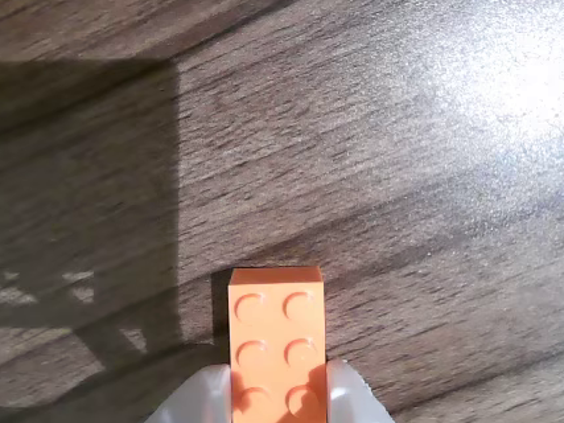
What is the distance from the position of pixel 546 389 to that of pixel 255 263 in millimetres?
65

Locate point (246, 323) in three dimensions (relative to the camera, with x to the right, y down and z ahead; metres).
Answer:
(-0.007, 0.022, 0.089)

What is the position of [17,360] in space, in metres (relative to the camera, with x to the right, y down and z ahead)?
(-0.059, 0.033, 0.102)

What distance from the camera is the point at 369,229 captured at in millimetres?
96

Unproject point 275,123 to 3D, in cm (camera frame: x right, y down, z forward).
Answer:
(-0.1, -1.8, 9.6)

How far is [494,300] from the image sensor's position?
0.096m

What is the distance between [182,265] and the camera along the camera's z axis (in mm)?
99

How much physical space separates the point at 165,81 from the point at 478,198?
69mm

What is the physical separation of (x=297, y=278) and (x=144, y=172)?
40 millimetres

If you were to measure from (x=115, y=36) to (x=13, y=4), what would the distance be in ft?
0.076

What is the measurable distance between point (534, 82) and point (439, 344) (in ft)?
0.184

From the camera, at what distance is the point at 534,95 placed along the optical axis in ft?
0.305

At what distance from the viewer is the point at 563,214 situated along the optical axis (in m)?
0.094

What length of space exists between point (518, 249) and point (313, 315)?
0.144 feet

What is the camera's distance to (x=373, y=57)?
94 mm

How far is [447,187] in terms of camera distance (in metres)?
0.095

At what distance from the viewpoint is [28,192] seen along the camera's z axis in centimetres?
9.9

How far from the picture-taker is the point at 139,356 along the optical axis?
0.100 m
